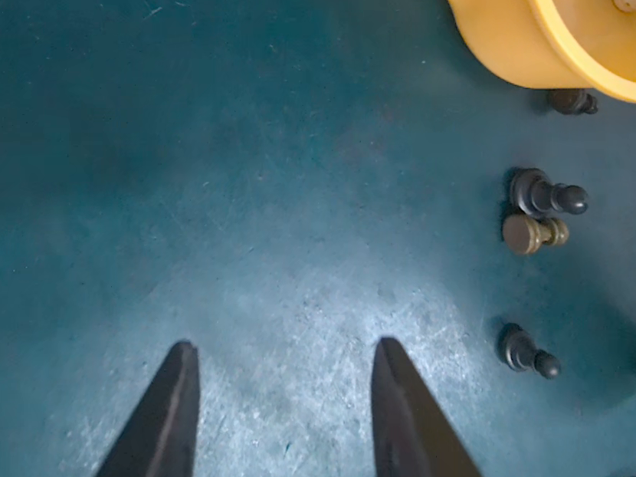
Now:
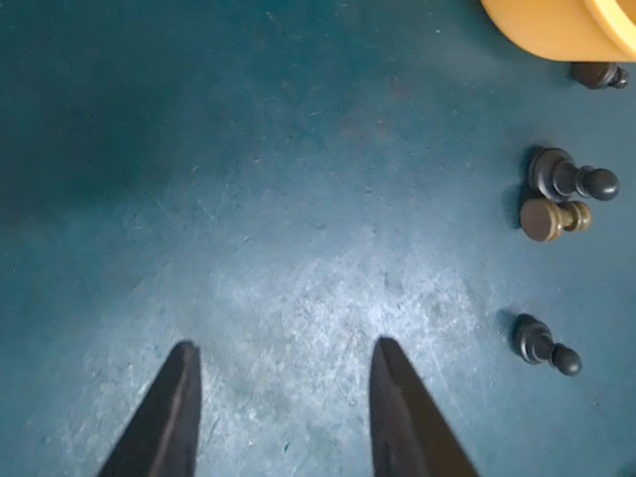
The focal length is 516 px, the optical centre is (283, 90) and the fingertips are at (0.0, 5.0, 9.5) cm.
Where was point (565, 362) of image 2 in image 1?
[546, 367]
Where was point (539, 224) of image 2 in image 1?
[519, 238]
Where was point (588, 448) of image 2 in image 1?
[575, 455]
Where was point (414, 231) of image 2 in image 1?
[404, 244]
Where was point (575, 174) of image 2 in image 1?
[550, 191]
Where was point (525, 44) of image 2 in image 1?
[499, 73]
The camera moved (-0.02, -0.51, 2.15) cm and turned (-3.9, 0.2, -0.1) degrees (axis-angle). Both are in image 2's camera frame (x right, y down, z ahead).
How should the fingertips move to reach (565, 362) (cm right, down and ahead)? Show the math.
In image 1: (546, 367)
Lens distortion: small
Without the rotation = (546, 367) rotated by (3.9, -0.2, 0.1) degrees = (535, 323)
Disparity in y = 323 - 362 = -39 px
Pixels from centre = 323 - 90 = 233 px
Depth = (focal length · move down - pixels from centre · move ahead) / disparity = (516 · (-0.51) - 233 · 2.15) / (-39) = (-263.16 - 500.95) / (-39) = -764.11 / (-39) = 19.6 cm
Right of the camera ≈ 10.8 cm
Down from the camera ≈ 9.7 cm
Offset = (right, down, depth) - fingertips = (10.8, 9.7, 19.6) - (0.0, 5.0, 9.5) = (10.8, 4.7, 10.1) cm
Between the fingers? no
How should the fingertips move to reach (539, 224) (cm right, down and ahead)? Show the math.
In image 1: (519, 238)
Lens distortion: small
Without the rotation = (519, 238) rotated by (3.9, -0.2, 0.1) degrees = (513, 201)
Disparity in x = 513 - 539 = -26 px
Pixels from centre = 513 - 283 = 230 px
Depth = (focal length · move right - pixels from centre · move ahead) / disparity = (516 · (-0.02) - 230 · 2.15) / (-26) = (-10.32 - 494.5) / (-26) = -504.82 / (-26) = 19.4 cm
Right of the camera ≈ 9.6 cm
Down from the camera ≈ 4.7 cm
Offset = (right, down, depth) - fingertips = (9.6, 4.7, 19.4) - (0.0, 5.0, 9.5) = (9.6, -0.3, 9.9) cm
Between the fingers? no
